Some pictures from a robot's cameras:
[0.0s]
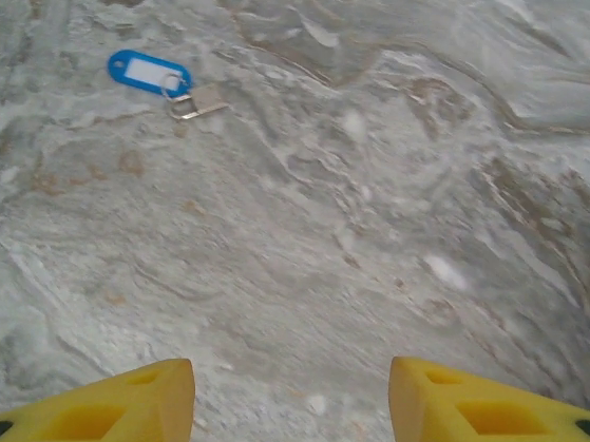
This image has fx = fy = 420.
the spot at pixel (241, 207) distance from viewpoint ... 9.5 in
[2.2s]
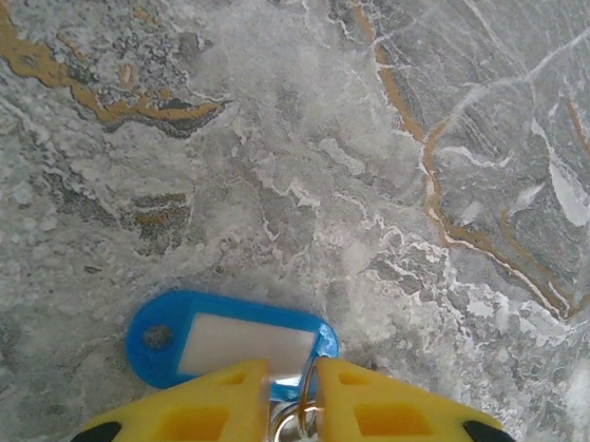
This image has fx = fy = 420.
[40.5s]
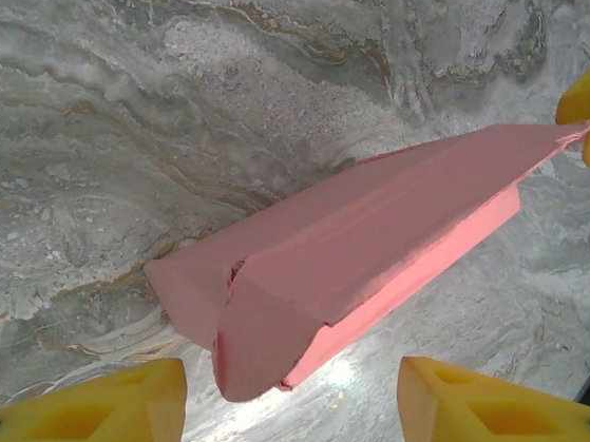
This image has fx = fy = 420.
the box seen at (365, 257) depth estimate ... 4.6 in
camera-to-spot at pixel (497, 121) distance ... 14.9 in
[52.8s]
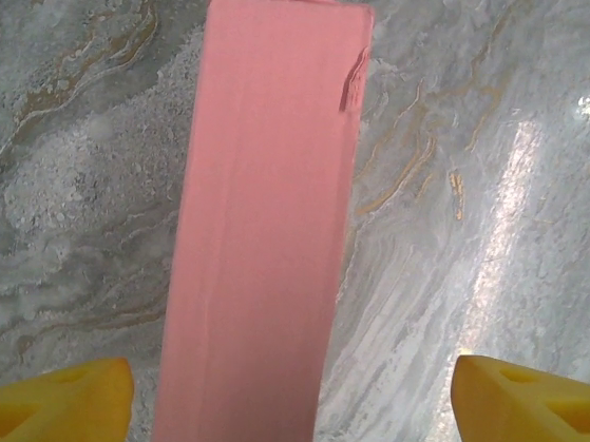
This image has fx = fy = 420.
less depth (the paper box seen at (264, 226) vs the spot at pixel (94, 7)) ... the paper box seen at (264, 226)
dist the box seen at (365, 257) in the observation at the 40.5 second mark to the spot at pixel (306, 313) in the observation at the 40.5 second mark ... 1.1 in
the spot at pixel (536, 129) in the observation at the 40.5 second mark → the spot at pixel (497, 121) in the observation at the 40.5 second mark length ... 8.6 in
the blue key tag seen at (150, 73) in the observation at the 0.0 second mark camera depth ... 9.7 in
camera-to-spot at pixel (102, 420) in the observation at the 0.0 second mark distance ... 2.8 in
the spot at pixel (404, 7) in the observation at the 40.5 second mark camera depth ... 13.0 in
